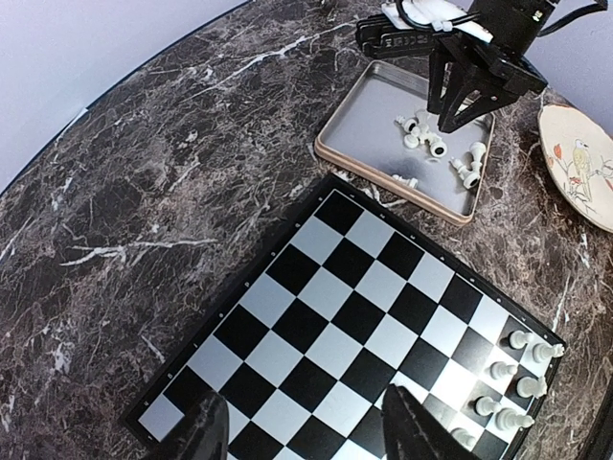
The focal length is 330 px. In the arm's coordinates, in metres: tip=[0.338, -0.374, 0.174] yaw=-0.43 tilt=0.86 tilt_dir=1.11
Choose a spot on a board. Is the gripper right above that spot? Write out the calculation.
Board: at (351, 307)
Where the gripper would land: (300, 389)
Error right in the image ≈ 0.040 m
Error up in the image ≈ 0.061 m
Image right, in the arm's axes = (cos(yaw), sin(yaw)) = (cos(-0.43), sin(-0.43)) = (0.909, -0.417)
Image up, in the arm's axes = (-sin(yaw), cos(yaw)) = (0.417, 0.909)
Move = error right * image right + error up * image up = 0.040 * (0.909, -0.417) + 0.061 * (0.417, 0.909) = (0.062, 0.039) m
New position = tip + move = (0.338, -0.374) + (0.062, 0.039) = (0.400, -0.335) m
Distance to move = sqrt(0.062^2 + 0.039^2) = 0.073 m
Lined up (within 0.02 m)? 0.073 >= 0.02, so no
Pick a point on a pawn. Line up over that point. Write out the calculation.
Pawn: at (543, 352)
Where the gripper would land: (300, 389)
Error right in the image ≈ 0.209 m
Error up in the image ≈ 0.005 m
Image right, in the arm's axes = (cos(yaw), sin(yaw)) = (cos(-0.43), sin(-0.43)) = (0.909, -0.417)
Image up, in the arm's axes = (-sin(yaw), cos(yaw)) = (0.417, 0.909)
Move = error right * image right + error up * image up = 0.209 * (0.909, -0.417) + 0.005 * (0.417, 0.909) = (0.192, -0.083) m
New position = tip + move = (0.338, -0.374) + (0.192, -0.083) = (0.530, -0.457) m
Distance to move = sqrt(0.192^2 + (-0.083)^2) = 0.209 m
Lined up already (within 0.02 m)? 0.209 >= 0.02, so no
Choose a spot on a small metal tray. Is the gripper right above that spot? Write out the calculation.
Small metal tray: at (360, 139)
Where the gripper would land: (300, 389)
Error right in the image ≈ 0.066 m
Error up in the image ≈ 0.234 m
Image right, in the arm's axes = (cos(yaw), sin(yaw)) = (cos(-0.43), sin(-0.43)) = (0.909, -0.417)
Image up, in the arm's axes = (-sin(yaw), cos(yaw)) = (0.417, 0.909)
Move = error right * image right + error up * image up = 0.066 * (0.909, -0.417) + 0.234 * (0.417, 0.909) = (0.158, 0.185) m
New position = tip + move = (0.338, -0.374) + (0.158, 0.185) = (0.496, -0.189) m
Distance to move = sqrt(0.158^2 + 0.185^2) = 0.243 m
Lined up (within 0.02 m)? 0.243 >= 0.02, so no
